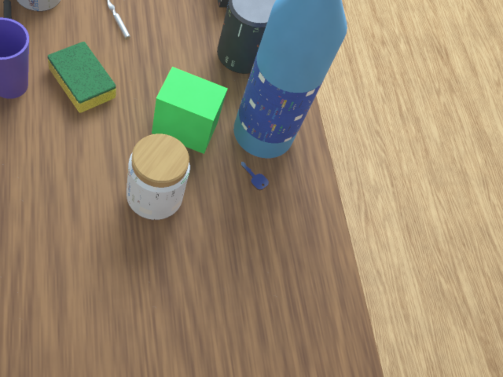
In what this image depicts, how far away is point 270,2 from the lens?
885mm

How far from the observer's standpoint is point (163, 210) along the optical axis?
0.792 m

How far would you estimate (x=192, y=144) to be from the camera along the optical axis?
2.846 ft

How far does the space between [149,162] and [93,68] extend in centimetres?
21.2

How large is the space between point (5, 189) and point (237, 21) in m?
0.373

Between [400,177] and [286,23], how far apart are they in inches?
48.53

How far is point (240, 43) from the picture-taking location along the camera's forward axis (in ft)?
2.942

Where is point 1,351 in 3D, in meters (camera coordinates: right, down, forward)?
(-0.276, 0.180, 0.707)

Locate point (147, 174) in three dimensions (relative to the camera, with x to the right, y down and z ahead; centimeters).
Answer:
(-11.9, -1.6, 73.2)

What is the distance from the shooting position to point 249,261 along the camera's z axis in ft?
2.685

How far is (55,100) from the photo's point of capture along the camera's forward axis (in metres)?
0.870

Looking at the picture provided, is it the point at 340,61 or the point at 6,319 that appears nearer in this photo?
the point at 6,319

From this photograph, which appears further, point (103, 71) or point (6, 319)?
point (103, 71)

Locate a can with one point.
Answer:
(243,33)

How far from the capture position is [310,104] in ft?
2.664

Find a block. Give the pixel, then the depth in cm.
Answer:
(188, 109), 80.8 cm

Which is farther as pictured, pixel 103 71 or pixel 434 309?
pixel 434 309

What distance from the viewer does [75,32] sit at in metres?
0.930

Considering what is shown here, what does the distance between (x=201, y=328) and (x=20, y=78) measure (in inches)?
15.56
